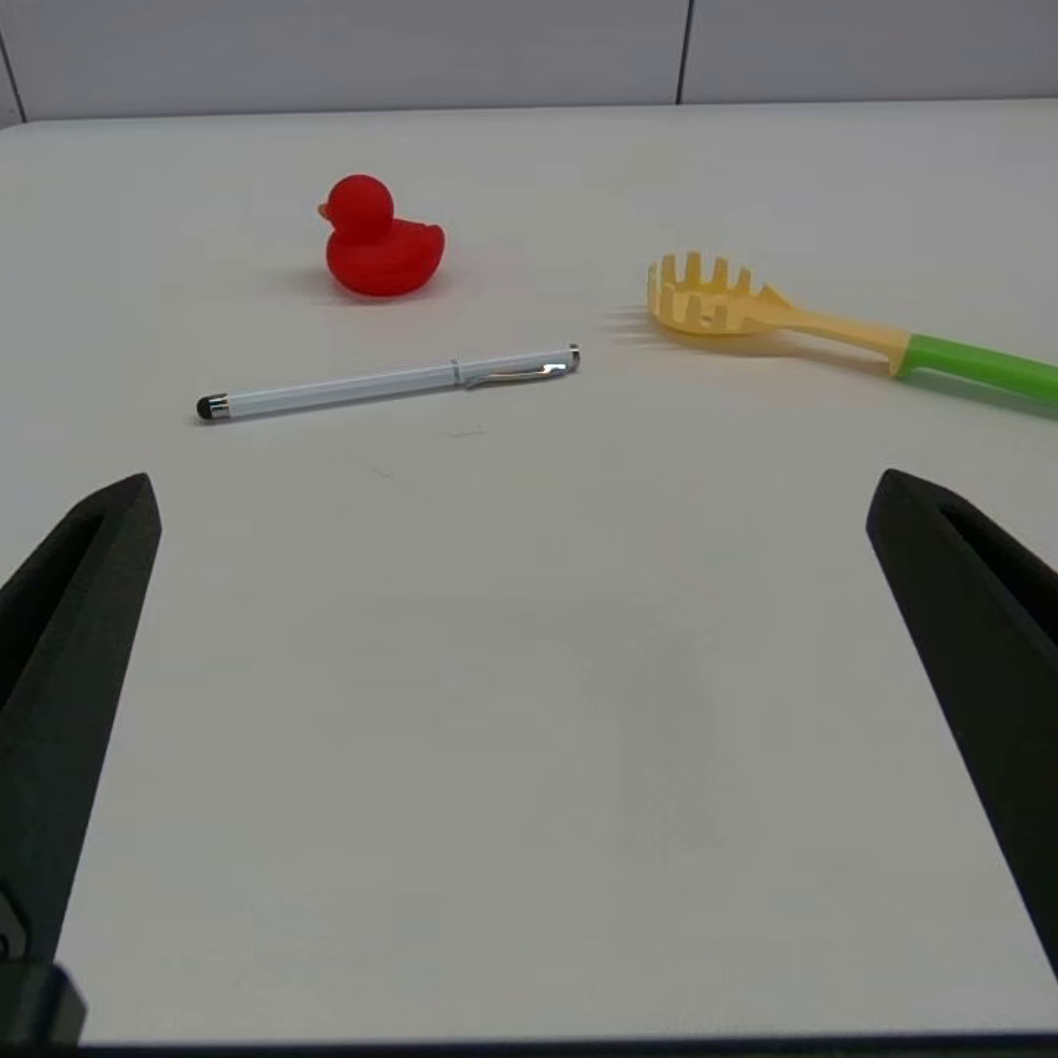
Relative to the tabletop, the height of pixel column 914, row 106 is 0.0 cm.
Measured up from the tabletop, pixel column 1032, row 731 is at 11.6 cm.
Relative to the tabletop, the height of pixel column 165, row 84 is 2.0 cm.
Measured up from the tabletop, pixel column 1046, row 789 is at 11.5 cm.
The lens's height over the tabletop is 18.9 cm.
